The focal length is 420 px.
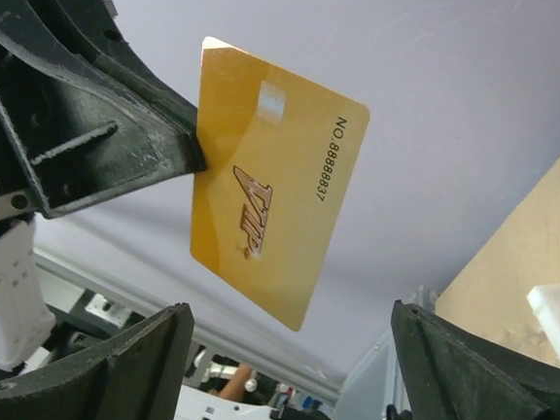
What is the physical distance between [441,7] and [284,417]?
44.7 centimetres

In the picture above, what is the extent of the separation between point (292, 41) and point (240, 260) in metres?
0.402

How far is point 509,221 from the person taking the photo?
0.477 meters

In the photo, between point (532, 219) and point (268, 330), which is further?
point (268, 330)

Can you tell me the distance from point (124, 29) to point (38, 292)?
34.1cm

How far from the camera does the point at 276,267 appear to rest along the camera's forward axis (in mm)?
139

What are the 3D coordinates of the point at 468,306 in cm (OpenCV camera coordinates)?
(22.1, 11.4, 48.4)

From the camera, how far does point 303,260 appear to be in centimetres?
13.0

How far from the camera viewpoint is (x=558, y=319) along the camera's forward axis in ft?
0.727

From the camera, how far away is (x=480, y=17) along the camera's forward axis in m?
0.413

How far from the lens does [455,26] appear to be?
0.425 metres

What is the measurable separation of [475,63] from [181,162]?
409 millimetres

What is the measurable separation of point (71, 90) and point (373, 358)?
0.665 metres

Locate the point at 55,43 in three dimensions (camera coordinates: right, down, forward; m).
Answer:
(-0.084, -0.062, 0.161)

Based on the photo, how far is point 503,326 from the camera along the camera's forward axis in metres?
0.400

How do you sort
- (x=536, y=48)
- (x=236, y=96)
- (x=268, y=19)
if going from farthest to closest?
(x=268, y=19) → (x=536, y=48) → (x=236, y=96)

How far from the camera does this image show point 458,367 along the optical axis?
8.6cm

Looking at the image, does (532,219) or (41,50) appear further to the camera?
(532,219)

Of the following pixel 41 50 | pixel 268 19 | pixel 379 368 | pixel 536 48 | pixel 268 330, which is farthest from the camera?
pixel 268 330

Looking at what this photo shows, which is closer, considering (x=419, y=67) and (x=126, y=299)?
(x=419, y=67)

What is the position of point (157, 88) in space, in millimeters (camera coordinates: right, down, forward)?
(-43, -43, 152)

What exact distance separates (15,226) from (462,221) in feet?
1.607

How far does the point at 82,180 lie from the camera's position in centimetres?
17.7
